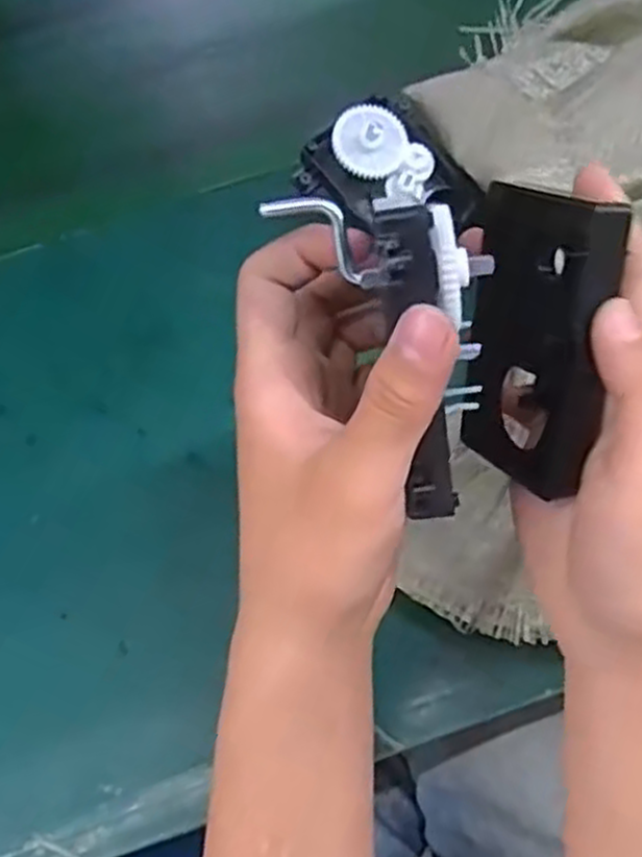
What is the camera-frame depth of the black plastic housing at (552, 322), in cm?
29.2
